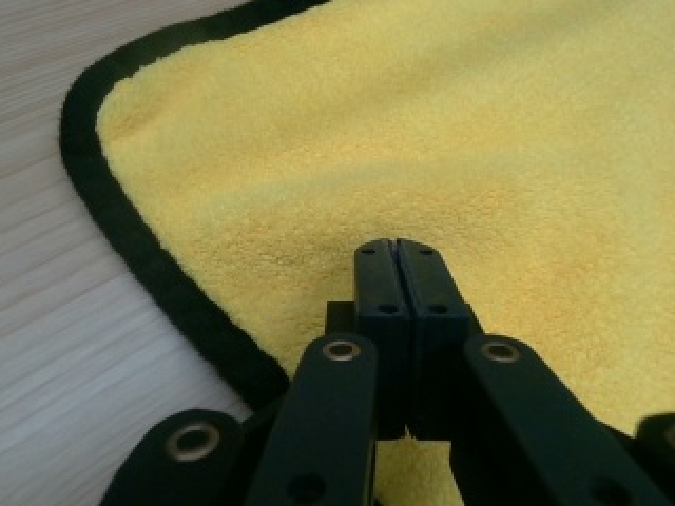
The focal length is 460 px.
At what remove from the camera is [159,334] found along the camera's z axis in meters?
0.107

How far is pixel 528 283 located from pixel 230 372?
0.076 m

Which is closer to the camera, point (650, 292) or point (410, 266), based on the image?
point (410, 266)

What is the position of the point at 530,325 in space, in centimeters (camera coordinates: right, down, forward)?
(4.5, 1.7, 10.5)

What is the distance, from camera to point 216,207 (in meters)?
0.122

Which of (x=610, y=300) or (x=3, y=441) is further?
(x=610, y=300)

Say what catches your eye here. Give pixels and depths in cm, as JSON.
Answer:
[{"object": "yellow fabric", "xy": [492, 159], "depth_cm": 14.3}]

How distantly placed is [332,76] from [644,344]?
12.1 cm

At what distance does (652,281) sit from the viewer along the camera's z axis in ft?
0.424

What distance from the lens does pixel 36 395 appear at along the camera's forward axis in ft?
0.320

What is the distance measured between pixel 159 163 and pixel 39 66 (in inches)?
2.21

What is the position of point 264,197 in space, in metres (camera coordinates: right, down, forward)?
(-0.020, -0.015, 0.125)

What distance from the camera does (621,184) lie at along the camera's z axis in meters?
0.145

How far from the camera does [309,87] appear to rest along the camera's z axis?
0.153 meters

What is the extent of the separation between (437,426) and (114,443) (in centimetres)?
6.5

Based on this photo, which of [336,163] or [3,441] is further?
[336,163]

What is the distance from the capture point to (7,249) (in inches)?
4.45

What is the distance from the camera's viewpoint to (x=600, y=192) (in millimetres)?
141
